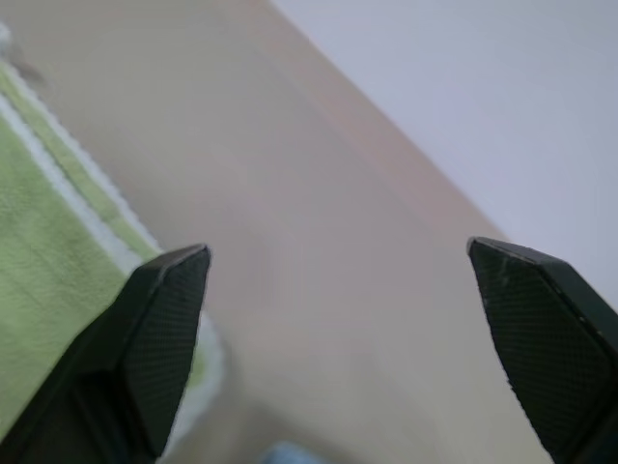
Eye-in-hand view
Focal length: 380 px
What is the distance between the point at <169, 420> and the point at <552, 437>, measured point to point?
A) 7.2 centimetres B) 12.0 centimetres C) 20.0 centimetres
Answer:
A
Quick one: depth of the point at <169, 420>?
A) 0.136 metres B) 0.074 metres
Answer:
B
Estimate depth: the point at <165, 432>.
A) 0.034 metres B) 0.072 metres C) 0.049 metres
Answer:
B
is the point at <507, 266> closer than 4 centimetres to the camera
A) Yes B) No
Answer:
B
